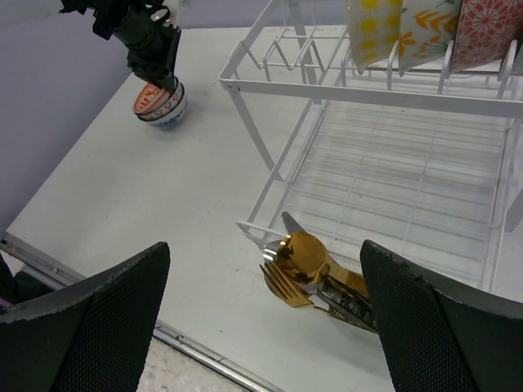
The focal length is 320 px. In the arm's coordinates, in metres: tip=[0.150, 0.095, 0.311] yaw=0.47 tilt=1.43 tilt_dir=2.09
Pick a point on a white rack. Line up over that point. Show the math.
White rack: at (400, 161)
Where the gripper would land: (328, 316)
Offset right in the image ≈ 0.112 m
Offset up in the image ≈ 0.247 m
Image right, in the arm's axes = (cos(yaw), sin(yaw)) = (cos(0.47), sin(0.47)) = (0.892, 0.453)
Image up, in the arm's axes = (-sin(yaw), cos(yaw)) = (-0.453, 0.892)
Move = offset right × image right + offset up × image up = 0.112 × (0.892, 0.453) + 0.247 × (-0.453, 0.892) = (-0.012, 0.271) m
Target = tip + move = (0.150, 0.095) + (-0.012, 0.271) = (0.138, 0.366) m
Distance to move = √((-0.012)² + 0.271²) = 0.271 m
Lined up before moving (within 0.02 m)? 0.271 ≥ 0.02, so no
